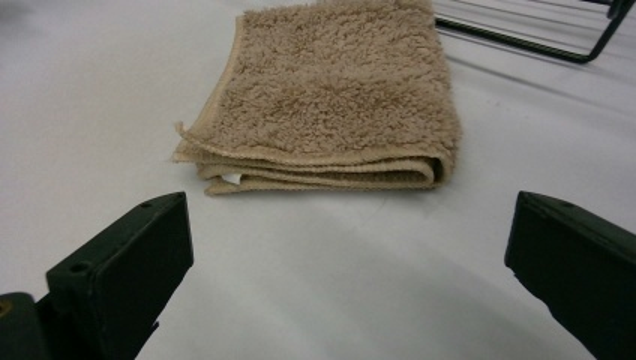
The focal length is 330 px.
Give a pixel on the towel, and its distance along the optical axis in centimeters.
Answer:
(338, 96), 15.6 centimeters

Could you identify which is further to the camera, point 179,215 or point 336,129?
point 336,129

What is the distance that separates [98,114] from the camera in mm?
216

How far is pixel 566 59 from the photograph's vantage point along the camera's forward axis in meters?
0.175

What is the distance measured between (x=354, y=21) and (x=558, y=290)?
17.0cm

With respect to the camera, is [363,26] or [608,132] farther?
[363,26]

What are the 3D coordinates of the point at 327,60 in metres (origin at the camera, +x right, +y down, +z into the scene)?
(0.006, -0.066, 0.182)

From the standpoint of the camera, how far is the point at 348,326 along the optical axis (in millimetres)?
119

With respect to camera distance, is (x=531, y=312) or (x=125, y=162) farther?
(x=125, y=162)

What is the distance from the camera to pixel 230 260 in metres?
0.142

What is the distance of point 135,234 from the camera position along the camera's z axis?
0.221ft

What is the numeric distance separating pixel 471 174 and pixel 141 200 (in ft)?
0.533

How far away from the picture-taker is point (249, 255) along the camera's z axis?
141mm

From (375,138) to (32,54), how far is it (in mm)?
318

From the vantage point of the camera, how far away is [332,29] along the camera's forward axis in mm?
192

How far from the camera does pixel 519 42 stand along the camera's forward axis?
0.185m

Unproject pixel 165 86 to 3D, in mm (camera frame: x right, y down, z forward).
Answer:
(-104, -64, 222)

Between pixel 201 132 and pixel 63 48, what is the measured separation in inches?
8.72
